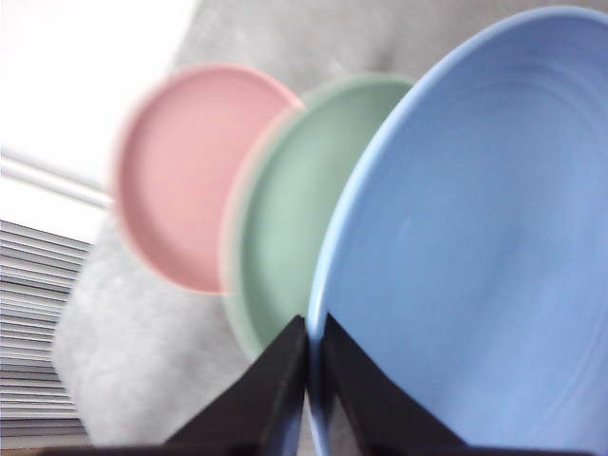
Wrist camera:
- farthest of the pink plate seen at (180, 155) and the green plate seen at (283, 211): The pink plate
